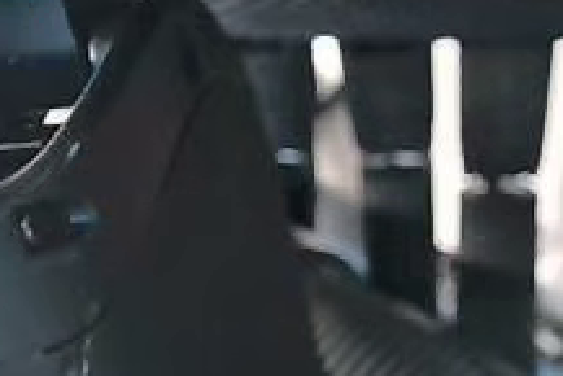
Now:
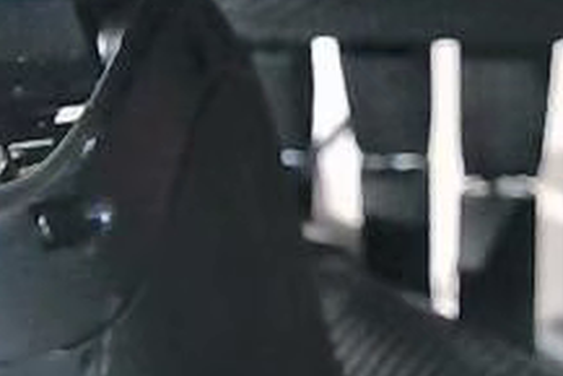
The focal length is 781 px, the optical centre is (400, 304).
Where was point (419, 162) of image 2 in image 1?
moved
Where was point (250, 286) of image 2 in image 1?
on the gripper
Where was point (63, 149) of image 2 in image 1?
on the gripper
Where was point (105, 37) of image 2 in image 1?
on the gripper
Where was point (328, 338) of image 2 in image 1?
on the gripper
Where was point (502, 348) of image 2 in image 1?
on the gripper
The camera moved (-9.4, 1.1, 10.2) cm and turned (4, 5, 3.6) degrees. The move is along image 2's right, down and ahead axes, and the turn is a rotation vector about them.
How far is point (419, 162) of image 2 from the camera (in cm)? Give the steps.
Match in image 1: it moved, so can't triangulate
Depth by eye ≈ 13.3 cm
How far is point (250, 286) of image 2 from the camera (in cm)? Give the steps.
Match in image 1: it moves with the camera, so can't triangulate
Depth by eye ≈ 6.8 cm
